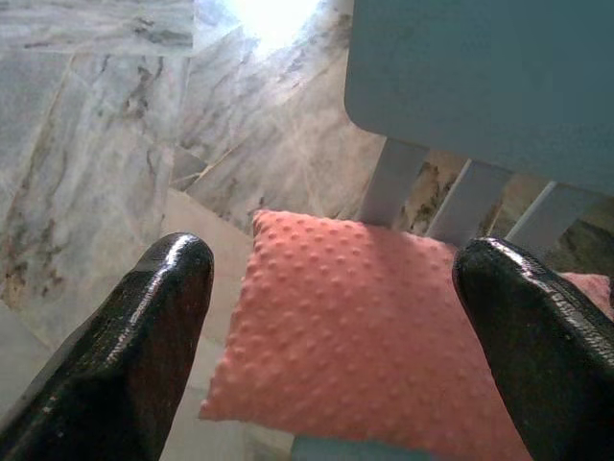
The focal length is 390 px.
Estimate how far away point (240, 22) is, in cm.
118.4
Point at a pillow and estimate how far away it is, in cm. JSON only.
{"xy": [352, 345], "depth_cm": 37.2}
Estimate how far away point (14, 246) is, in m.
0.763
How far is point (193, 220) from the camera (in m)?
0.837
